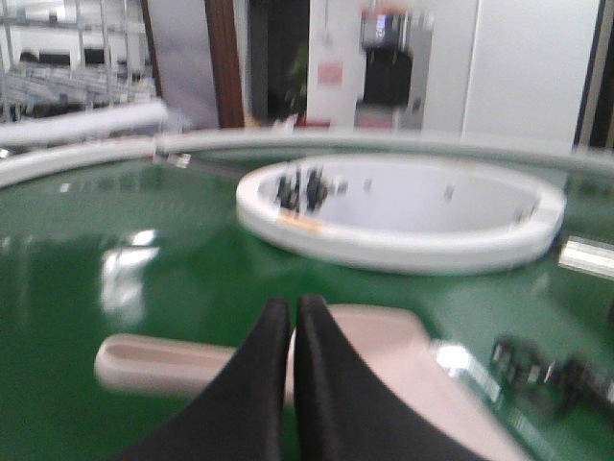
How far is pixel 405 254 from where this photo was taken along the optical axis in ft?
2.04

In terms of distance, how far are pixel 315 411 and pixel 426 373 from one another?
1.229 feet

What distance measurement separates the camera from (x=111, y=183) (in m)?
1.01

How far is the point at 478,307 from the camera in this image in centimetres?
54.1

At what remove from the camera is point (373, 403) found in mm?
78

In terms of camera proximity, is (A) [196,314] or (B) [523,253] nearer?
(A) [196,314]

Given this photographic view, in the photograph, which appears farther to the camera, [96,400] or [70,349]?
[70,349]

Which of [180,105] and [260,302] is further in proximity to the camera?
[180,105]

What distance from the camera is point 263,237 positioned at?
730 mm

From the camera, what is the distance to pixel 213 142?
4.918ft

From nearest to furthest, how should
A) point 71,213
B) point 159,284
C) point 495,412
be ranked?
point 495,412 < point 159,284 < point 71,213

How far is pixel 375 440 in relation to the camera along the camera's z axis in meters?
0.07

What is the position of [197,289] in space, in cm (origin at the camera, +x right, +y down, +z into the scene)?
(-11.3, 9.3, 56.6)

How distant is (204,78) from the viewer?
1934mm

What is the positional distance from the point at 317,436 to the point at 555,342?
0.49m

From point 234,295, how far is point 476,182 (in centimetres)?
72.9

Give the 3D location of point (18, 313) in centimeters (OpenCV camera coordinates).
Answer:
(-28.6, 10.7, 50.4)

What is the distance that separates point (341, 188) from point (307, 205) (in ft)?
0.33

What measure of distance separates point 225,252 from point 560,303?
1.400ft

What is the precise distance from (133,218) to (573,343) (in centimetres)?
64.5

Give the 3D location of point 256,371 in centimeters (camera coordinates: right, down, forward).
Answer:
(-0.7, 3.0, 8.9)

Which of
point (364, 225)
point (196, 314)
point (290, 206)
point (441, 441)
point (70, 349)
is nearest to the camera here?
point (441, 441)

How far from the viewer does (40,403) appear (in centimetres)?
37.6
